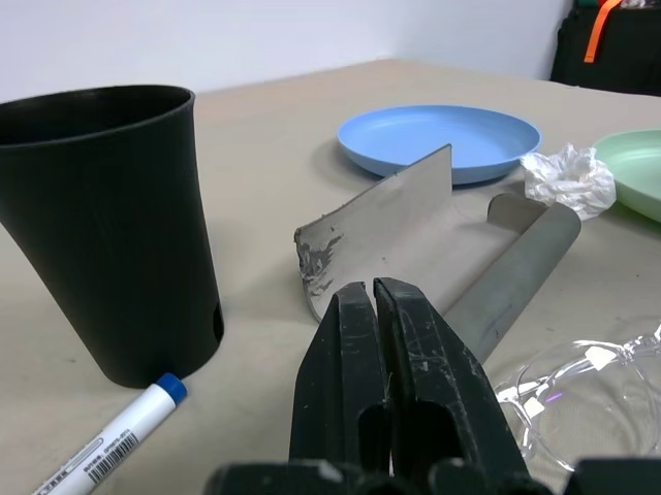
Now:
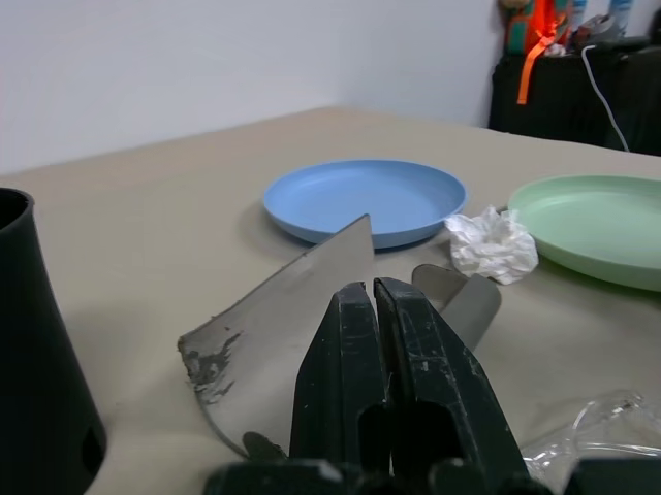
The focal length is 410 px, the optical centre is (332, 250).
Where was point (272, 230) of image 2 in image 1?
[342, 164]
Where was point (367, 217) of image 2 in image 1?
[449, 147]
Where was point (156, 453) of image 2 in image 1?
[266, 334]
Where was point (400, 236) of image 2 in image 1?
[475, 172]
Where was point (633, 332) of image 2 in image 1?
out of view
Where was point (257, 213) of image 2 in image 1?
[330, 149]
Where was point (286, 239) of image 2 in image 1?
[359, 174]
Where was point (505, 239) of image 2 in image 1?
[584, 176]
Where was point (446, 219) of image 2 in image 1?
[522, 157]
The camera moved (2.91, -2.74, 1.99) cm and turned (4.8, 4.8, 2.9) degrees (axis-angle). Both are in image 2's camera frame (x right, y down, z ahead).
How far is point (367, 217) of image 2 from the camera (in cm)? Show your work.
Same point in image 1: (449, 147)
Lens distortion: small
Corrected for the turn = (449, 147) rotated by (-4.8, -4.8, -2.9) degrees = (407, 180)
Disparity in x = 407 - 367 = 40 px
Pixels from centre = 407 - 332 = 75 px
Depth = (focal length · move right - pixels from centre · move ahead) / disparity = (410 · 2.91 - 75 · 1.99) / 40 = (1193.1 - 149.25) / 40 = 1043.85 / 40 = 26.1 cm
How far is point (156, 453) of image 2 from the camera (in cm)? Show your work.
Same point in image 1: (266, 334)
Lens distortion: small
Corrected for the turn = (266, 334) rotated by (-4.8, -4.8, -2.9) degrees = (234, 377)
Disparity in x = 234 - 156 = 78 px
Pixels from centre = 234 - 332 = -98 px
Depth = (focal length · move right - pixels from centre · move ahead) / disparity = (410 · 2.91 - (-98) · 1.99) / 78 = (1193.1 - (-195.02)) / 78 = 1388.12 / 78 = 17.8 cm
